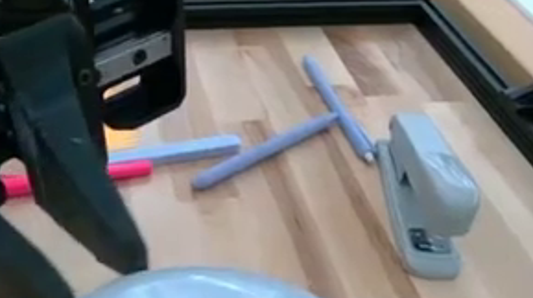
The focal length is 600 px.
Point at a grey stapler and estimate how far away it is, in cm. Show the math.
Pixel: (430, 188)
Edge pixels: (387, 204), (474, 186)
Size in the image = √((474 − 387)² + (204 − 186)²) = 89 px
Real size ≈ 4.5 cm
Distance from the camera = focal length × real size / size in the image = 600 × 4.5 / 89 = 30.3 cm
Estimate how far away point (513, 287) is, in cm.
30.7
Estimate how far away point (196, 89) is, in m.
0.385
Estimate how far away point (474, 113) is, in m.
0.390
